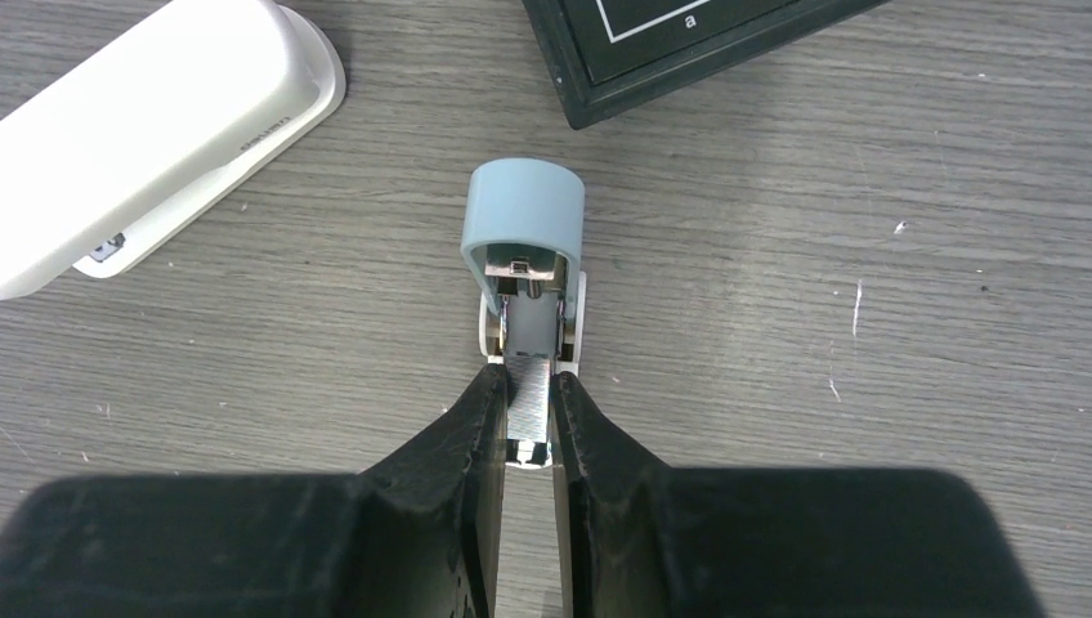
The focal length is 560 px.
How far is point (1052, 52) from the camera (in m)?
0.141
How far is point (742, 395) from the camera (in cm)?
17.3
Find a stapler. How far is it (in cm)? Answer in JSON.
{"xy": [150, 131], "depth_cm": 12.3}
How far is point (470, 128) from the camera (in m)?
0.157
